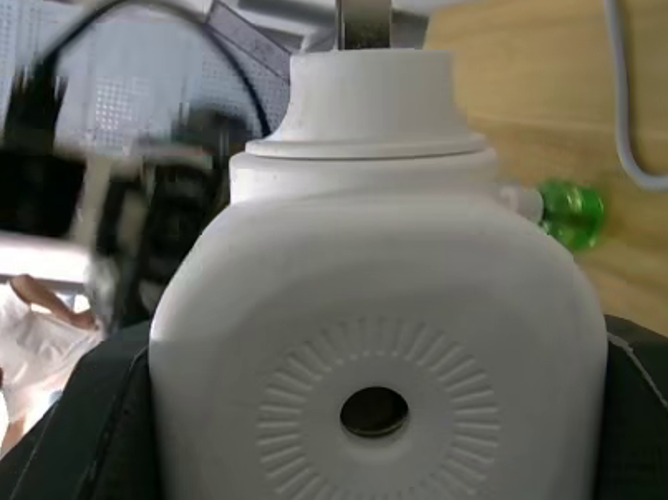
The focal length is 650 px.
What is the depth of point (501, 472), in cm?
8.0
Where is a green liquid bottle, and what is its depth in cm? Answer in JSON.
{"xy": [576, 216], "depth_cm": 37.6}
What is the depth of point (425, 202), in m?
0.076
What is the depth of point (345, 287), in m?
0.073
